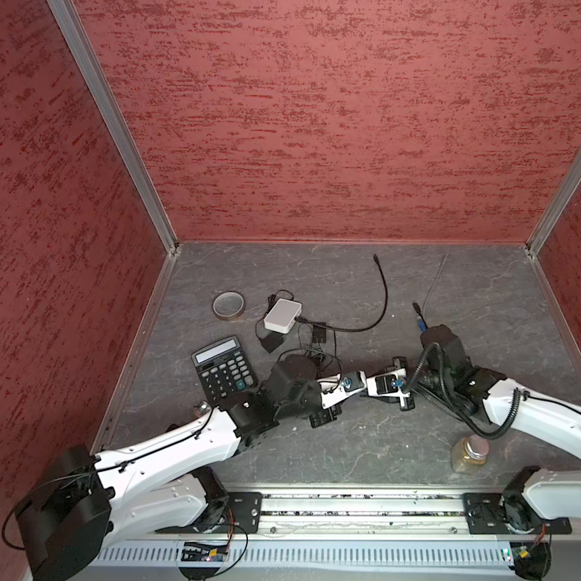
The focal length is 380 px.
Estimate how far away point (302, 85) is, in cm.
87.4
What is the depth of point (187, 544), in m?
0.729
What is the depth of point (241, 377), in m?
0.924
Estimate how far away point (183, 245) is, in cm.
124.8
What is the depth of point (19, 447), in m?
0.672
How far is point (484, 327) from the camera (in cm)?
104.4
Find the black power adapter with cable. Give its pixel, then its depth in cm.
(271, 342), 99.0 cm
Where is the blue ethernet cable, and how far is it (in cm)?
(422, 323), 104.1 cm
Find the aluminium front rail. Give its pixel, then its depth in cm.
(291, 515), 76.4 cm
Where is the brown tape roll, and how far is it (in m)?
(228, 305), 1.084 m
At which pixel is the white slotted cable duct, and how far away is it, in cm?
(248, 556), 71.2 cm
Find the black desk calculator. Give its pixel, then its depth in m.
(223, 368), 0.929 m
